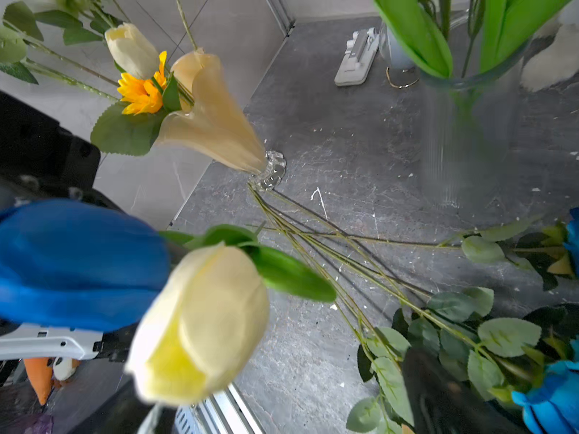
how far is the hand from the pale yellow tulip at x=183, y=360 at the finger tips
Give it in millimeters.
approx 53 mm
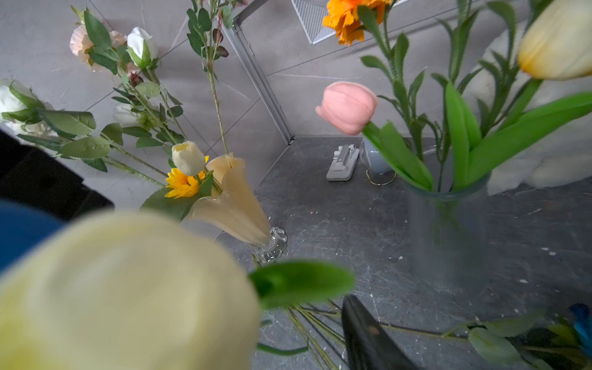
how far is the hand from the beige vase at the finger tips
Give it in millimeters.
approx 287 mm
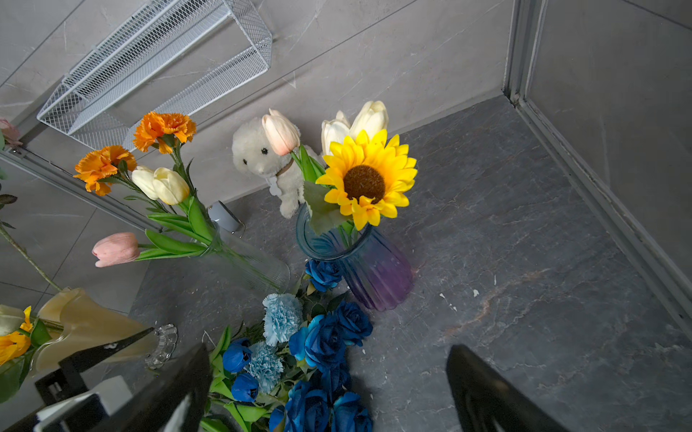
how far is the hand from the pale blue carnation at x=282, y=318 at the finger tips
Give it in millimeters.
approx 314 mm
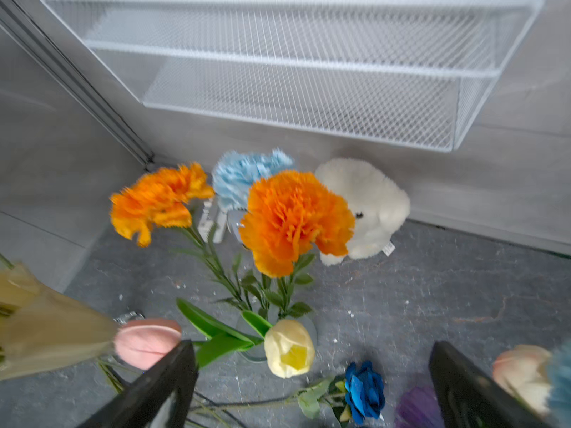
how far is the hand from the plush toy at the finger tips
Give it in millimeters.
approx 257 mm
